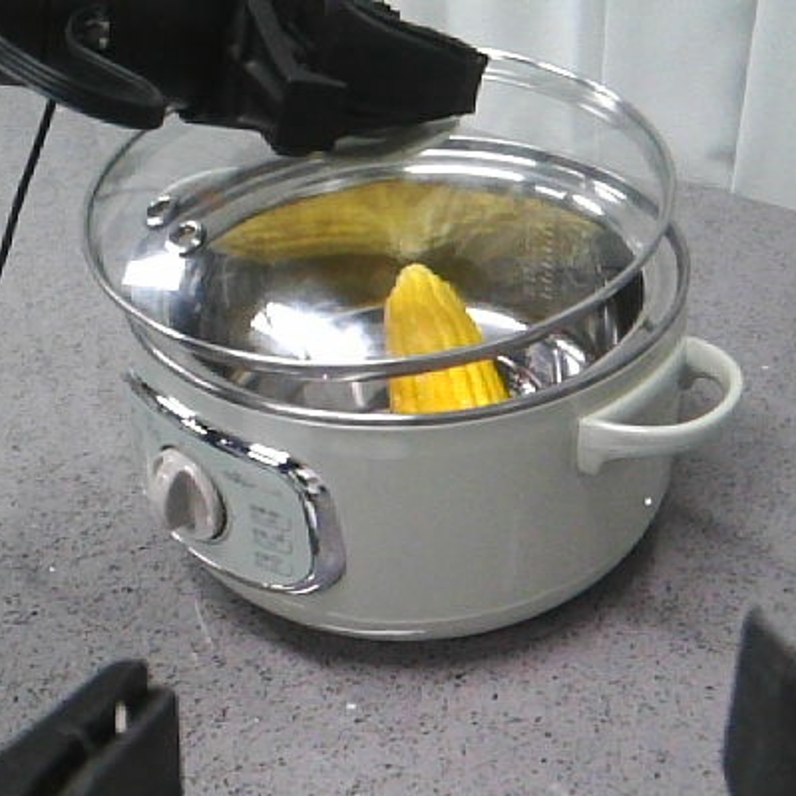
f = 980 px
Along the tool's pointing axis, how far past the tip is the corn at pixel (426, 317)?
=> Roughly 13.8 inches
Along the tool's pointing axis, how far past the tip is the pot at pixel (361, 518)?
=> Roughly 8.9 inches
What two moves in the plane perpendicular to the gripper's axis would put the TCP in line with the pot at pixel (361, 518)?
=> Left: 1.1 inches, then down: 2.9 inches
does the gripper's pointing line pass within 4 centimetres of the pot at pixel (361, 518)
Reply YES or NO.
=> NO
